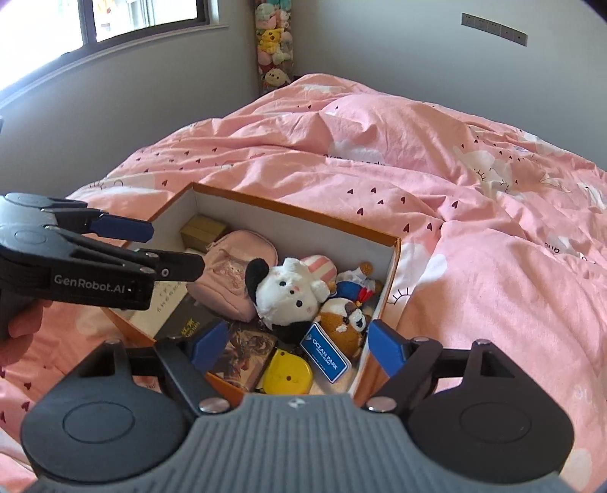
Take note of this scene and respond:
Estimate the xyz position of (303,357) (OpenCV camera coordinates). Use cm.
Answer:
(0.5, 11.4, 30.6)

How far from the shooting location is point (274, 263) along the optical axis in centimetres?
37.4

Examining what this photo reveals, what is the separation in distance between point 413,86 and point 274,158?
5.231ft

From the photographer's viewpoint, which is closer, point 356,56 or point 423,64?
point 423,64

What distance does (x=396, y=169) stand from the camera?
0.532 meters

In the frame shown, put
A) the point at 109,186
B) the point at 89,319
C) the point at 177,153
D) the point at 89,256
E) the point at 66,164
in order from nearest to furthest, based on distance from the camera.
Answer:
the point at 89,256 → the point at 89,319 → the point at 109,186 → the point at 177,153 → the point at 66,164

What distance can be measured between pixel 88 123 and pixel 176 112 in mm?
575

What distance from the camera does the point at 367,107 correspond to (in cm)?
59.6

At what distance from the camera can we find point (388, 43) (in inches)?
56.02

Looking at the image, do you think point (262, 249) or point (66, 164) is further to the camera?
point (66, 164)

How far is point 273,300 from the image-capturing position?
0.297 meters

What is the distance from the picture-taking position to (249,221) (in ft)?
1.263

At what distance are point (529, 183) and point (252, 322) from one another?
0.762 metres

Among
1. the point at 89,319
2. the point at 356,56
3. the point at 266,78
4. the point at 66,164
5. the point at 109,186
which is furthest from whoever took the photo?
the point at 266,78

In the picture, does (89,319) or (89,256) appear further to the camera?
(89,319)

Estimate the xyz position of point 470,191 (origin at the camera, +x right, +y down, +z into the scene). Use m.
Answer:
(0.312, -0.117, 0.438)

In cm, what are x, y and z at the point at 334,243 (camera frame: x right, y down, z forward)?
(4.4, -1.5, 34.8)

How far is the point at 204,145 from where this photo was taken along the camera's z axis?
0.630 m

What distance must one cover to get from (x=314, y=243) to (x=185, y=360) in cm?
29.6

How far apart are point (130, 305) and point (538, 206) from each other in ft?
2.482

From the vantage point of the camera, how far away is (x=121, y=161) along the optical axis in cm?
127.0

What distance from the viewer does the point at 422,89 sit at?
1.530 metres

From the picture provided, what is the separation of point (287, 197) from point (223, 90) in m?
1.665
